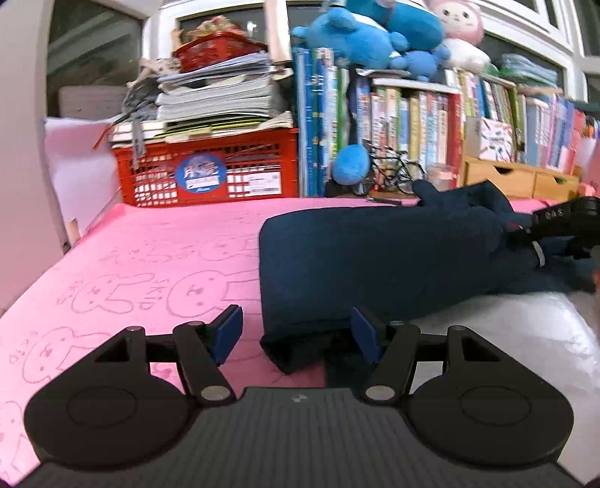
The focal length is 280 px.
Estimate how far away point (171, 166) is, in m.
0.481
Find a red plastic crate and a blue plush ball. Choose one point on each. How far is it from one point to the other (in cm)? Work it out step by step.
Red plastic crate: pixel (255, 160), depth ≈ 48.3 cm
Blue plush ball: pixel (351, 166), depth ≈ 47.3 cm
Difference in the image plane ≈ 17.0 cm
Depth difference = 48.3 − 47.3 = 1.0 cm
Distance = √(difference in the image plane² + depth difference²) = √(17.0² + 1.0²) = 17.0 cm
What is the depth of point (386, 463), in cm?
3.8
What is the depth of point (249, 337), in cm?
19.6
